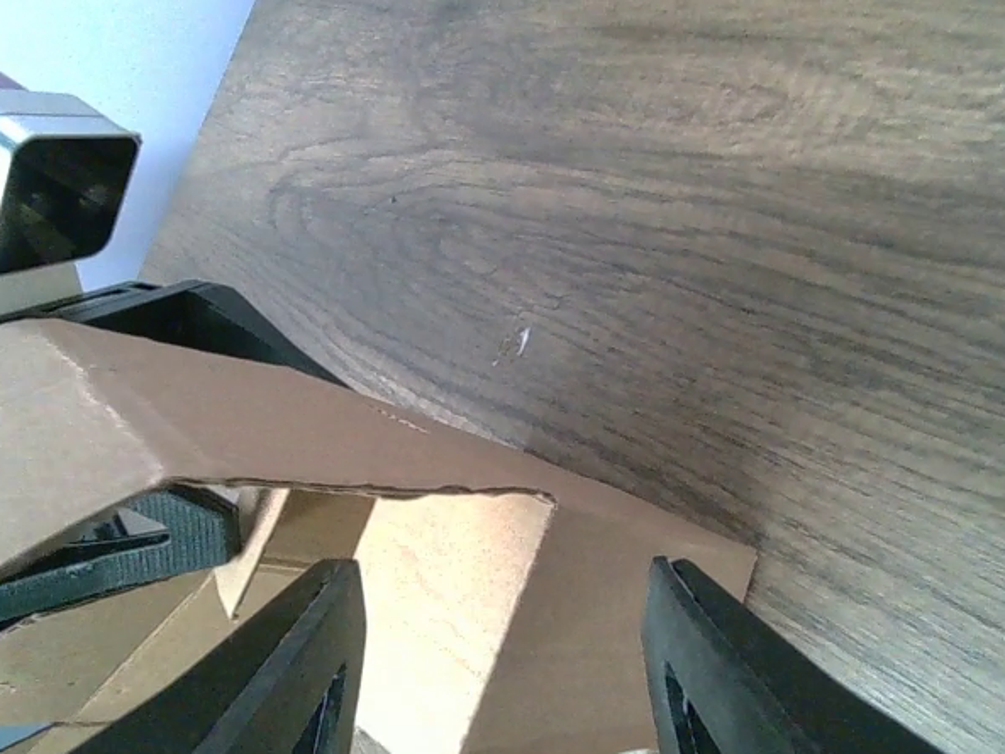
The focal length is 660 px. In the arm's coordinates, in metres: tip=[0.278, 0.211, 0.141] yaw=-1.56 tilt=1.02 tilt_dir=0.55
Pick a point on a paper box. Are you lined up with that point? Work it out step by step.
Paper box: pixel (505, 561)
Spot straight below the gripper: (797, 614)
Error right in the picture ≈ -0.019 m
Error up in the picture ≈ 0.007 m
Picture right, in the arm's axes = (cos(yaw), sin(yaw)) = (cos(-1.56), sin(-1.56)) = (0.011, -1.000)
Picture up, in the arm's axes = (-sin(yaw), cos(yaw)) = (1.000, 0.011)
Move = error right * picture right + error up * picture up = -0.019 * (0.011, -1.000) + 0.007 * (1.000, 0.011) = (0.007, 0.019) m
Target = tip + move = (0.278, 0.211) + (0.007, 0.019) = (0.285, 0.230) m
Length of the move = sqrt(0.007^2 + 0.019^2) = 0.02025 m
Lined up (within 0.02 m)? 0.02025 >= 0.02, so no
